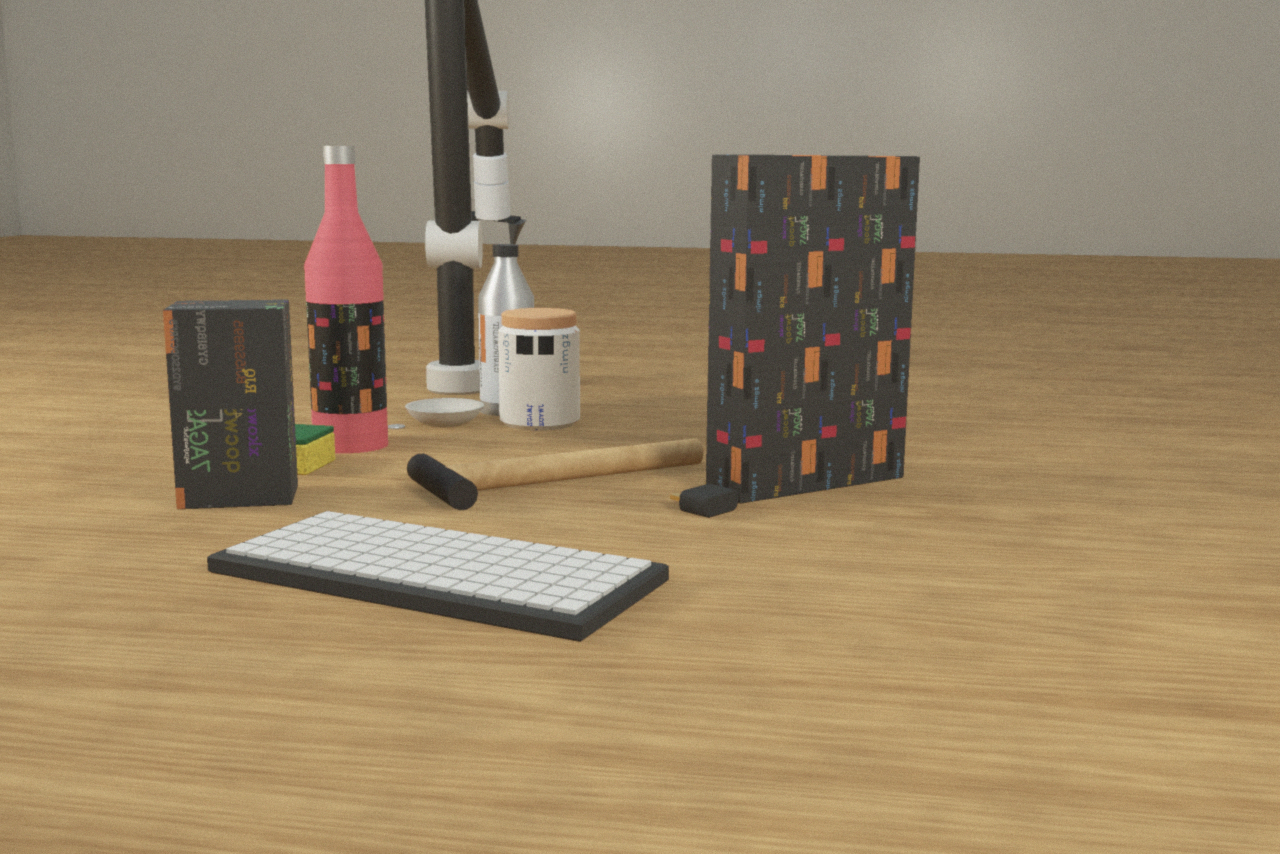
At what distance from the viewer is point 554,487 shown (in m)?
1.153

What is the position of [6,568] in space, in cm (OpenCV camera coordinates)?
(-45.4, 10.1, 91.6)

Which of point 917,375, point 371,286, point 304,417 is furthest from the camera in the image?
point 917,375

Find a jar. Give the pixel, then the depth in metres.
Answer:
[539, 369], 1.374 metres

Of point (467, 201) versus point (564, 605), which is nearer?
point (564, 605)

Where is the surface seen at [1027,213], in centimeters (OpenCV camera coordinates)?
(125.0, -68.8, 411.8)

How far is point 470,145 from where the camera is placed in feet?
14.345

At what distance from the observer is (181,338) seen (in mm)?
1043

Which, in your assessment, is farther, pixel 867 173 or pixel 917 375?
pixel 917 375

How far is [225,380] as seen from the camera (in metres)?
1.056

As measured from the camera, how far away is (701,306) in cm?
258.6

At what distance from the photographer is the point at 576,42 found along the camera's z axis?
4244 millimetres

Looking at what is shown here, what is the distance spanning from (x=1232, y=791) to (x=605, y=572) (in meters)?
0.409

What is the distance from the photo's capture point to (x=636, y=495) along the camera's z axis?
1128 millimetres

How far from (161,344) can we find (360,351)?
2.904 ft

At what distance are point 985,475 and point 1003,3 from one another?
3.218 m

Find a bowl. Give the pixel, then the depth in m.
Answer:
[444, 419], 1.386 m

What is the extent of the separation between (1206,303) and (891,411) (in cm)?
183.8

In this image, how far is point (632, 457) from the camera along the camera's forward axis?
1.195m
